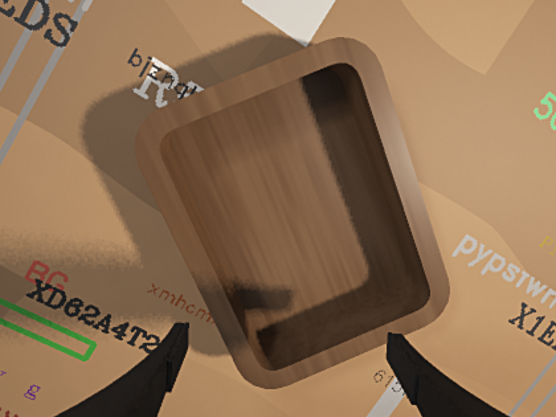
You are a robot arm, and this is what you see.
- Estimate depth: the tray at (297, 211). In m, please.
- About 0.148 meters from the camera.
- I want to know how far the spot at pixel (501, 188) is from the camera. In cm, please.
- Depth: 16.0 centimeters.
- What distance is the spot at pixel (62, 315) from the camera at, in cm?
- Roughly 15.0 centimeters.
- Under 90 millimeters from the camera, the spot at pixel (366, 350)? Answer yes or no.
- No.
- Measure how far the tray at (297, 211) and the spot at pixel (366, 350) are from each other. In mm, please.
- Close to 58 millimeters.
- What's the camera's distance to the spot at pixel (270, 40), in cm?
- 13.0 centimeters, roughly.
